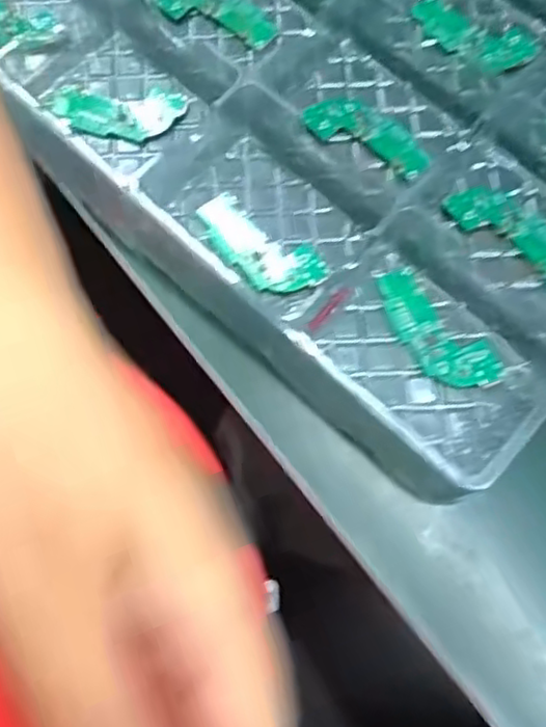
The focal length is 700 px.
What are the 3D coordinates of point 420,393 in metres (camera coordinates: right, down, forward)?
(0.062, 0.012, 0.305)

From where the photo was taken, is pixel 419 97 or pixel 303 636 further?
pixel 303 636

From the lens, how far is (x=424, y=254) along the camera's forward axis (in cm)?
31.5

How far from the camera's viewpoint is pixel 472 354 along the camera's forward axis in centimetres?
30.5

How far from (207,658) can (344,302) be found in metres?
0.189

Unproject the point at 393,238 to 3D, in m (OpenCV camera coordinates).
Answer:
(0.054, -0.057, 0.315)

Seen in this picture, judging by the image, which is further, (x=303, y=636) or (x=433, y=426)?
(x=303, y=636)

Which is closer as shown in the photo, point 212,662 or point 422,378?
point 212,662

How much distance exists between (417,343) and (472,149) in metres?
0.102

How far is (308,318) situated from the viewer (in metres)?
0.309

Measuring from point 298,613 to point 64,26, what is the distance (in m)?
0.358

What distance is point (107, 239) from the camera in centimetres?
31.8

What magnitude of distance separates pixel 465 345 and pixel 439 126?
0.363 ft

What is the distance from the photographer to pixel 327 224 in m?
0.321

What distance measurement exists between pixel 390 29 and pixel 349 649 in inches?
13.56

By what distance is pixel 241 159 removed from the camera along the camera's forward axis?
1.070 feet

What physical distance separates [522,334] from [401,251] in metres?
0.063

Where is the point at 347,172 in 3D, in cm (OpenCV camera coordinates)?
(3.5, -9.0, 32.6)

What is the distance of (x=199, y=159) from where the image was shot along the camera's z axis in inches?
12.65

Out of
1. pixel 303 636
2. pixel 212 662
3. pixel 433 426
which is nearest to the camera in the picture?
pixel 212 662

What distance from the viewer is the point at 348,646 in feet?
1.408

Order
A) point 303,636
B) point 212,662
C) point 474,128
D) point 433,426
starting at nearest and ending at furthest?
point 212,662, point 433,426, point 474,128, point 303,636

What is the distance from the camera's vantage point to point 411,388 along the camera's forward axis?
305mm
